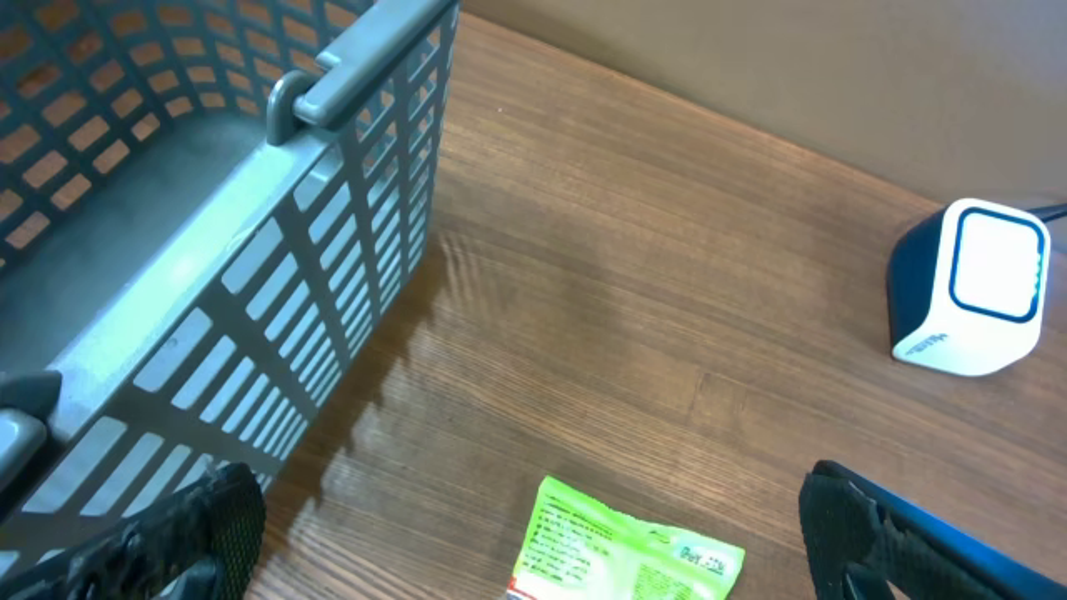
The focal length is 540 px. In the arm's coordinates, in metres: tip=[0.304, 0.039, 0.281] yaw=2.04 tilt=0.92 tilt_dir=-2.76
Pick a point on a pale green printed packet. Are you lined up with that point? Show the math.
Pale green printed packet: pixel (597, 555)
Going straight down, the gripper lands at: (475, 548)
Gap right in the picture: about 0.077 m
Gap up in the picture: about -0.004 m
Picture right, in the arm's axes = (cos(yaw), sin(yaw)) = (cos(2.04), sin(2.04)) = (-0.452, 0.892)
Picture up, in the arm's axes = (-sin(yaw), cos(yaw)) = (-0.892, -0.452)
Move = gap right * picture right + gap up * picture up = 0.077 * (-0.452, 0.892) + (-0.004) * (-0.892, -0.452) = (-0.031, 0.070) m
New position = tip + move = (0.304, 0.039) + (-0.031, 0.070) = (0.273, 0.109) m
Length of the move = sqrt((-0.031)^2 + 0.070^2) = 0.077 m
Lined up (within 0.02 m)? 0.077 >= 0.02, so no
